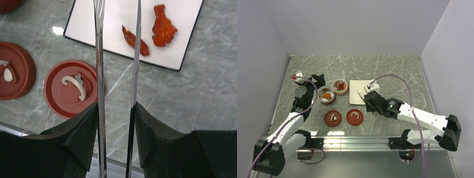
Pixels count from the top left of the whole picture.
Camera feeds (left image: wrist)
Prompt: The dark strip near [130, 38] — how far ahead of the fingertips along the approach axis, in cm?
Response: 14.3 centimeters.

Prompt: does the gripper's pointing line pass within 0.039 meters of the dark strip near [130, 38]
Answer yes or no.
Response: Yes.

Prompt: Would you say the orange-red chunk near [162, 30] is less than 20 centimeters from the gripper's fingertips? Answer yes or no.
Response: Yes.

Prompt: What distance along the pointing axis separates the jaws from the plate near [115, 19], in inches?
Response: 7.1 inches.

